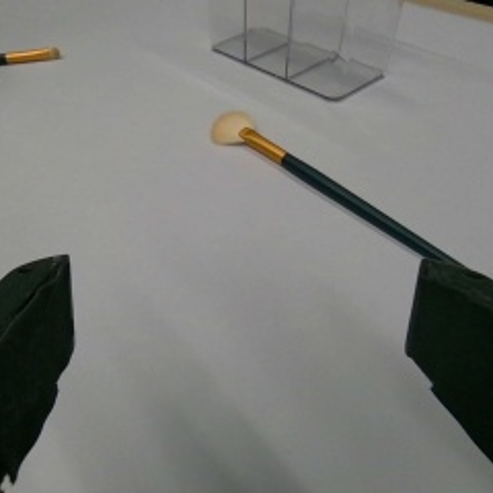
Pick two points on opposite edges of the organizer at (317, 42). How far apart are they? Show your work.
True size ≈ 13.0 cm
Edge pixels: (214, 50), (391, 50)
Apparent size = 391 − 214 = 177 px
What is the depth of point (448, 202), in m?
0.217
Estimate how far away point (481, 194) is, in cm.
21.9
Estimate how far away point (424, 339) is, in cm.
9.2
